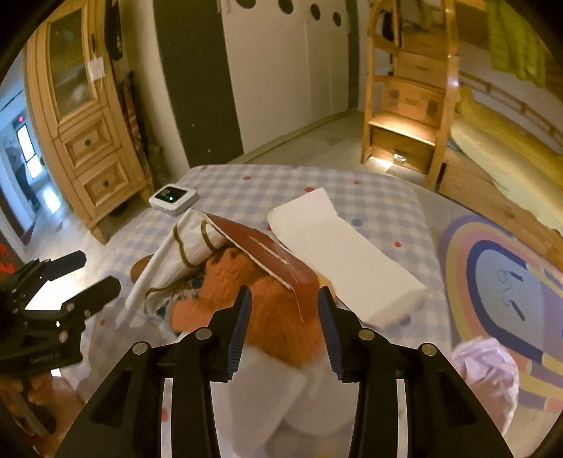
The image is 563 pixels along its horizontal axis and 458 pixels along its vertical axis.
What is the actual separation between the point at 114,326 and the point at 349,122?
2.26 m

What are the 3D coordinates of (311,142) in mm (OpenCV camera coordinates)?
(204, -730, 1505)

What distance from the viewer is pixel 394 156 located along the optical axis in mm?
1188

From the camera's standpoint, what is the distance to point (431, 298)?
7.42 inches

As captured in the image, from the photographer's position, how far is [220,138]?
109.2 centimetres

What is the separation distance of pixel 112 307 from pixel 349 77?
101.29 inches

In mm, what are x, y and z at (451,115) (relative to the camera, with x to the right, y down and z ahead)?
(815, -607, 687)

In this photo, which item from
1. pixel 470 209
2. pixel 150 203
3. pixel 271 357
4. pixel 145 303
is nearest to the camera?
pixel 271 357

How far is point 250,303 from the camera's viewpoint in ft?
0.37

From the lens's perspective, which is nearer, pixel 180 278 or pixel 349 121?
pixel 180 278

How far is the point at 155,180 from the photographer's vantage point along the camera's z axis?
1.20 meters

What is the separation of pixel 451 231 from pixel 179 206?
3.494ft

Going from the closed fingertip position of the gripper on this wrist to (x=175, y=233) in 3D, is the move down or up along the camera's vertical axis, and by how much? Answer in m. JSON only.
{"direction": "up", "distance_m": 0.042}

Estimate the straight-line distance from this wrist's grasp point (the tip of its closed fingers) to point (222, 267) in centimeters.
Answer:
8.2

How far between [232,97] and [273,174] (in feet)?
3.18

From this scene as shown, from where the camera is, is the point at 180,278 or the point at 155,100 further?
the point at 155,100

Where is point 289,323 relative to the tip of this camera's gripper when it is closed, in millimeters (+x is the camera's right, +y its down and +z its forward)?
(2, 21, 13)

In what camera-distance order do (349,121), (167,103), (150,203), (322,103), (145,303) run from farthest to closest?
1. (349,121)
2. (322,103)
3. (167,103)
4. (150,203)
5. (145,303)

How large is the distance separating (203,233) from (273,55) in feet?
4.75

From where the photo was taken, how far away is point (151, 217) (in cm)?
32.2

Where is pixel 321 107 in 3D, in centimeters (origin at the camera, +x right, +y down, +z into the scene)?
(33.2, -118.4, 167.3)

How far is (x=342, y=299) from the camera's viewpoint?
0.650 feet

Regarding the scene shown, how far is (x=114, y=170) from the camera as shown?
0.82 m

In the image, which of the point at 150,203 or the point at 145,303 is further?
the point at 150,203

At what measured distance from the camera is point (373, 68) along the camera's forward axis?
2.666ft

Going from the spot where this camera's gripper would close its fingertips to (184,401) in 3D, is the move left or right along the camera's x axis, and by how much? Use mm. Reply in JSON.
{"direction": "left", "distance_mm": 29}

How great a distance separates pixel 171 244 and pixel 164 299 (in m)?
0.06
